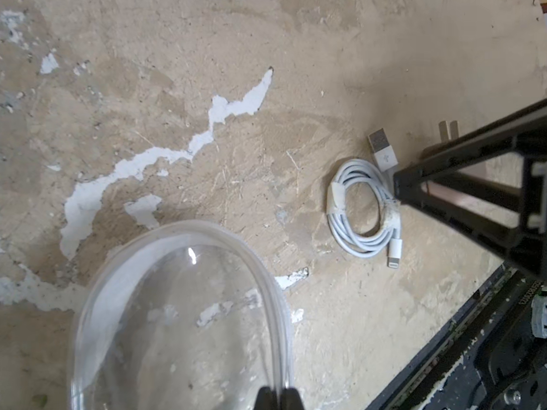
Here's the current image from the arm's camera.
Question: Camera distance of the spot at pixel (57, 186)?
Answer: 13.5 cm

Question: The spot at pixel (330, 364) and the spot at pixel (373, 249): distance?
Answer: 7.1 cm

Question: How far apart are the spot at pixel (25, 307) and the spot at pixel (84, 392) in real space, point to point?
Answer: 3.9 cm

Question: Is the spot at pixel (373, 249) nearer the camera than the spot at pixel (84, 392), or is it the reverse?
Answer: the spot at pixel (84, 392)

Question: Quick one: depth of the spot at pixel (25, 307)?
Answer: 12.3 cm

Question: What's the distance from my viewpoint to the spot at pixel (11, 290)?
Answer: 12.2 cm

Question: What's the depth to the spot at pixel (311, 102)?
Answer: 20.7 cm

Question: Straight-line distance, the spot at pixel (57, 186) to the spot at pixel (311, 102)?
Answer: 14.5 cm

